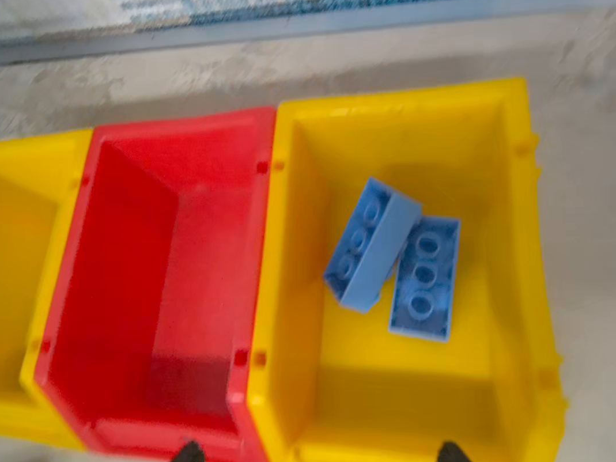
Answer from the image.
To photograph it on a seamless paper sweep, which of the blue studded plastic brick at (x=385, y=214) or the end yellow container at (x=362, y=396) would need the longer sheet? the end yellow container
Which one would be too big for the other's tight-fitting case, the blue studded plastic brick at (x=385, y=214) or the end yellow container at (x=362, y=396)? the end yellow container
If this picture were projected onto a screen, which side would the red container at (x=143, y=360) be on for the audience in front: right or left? left
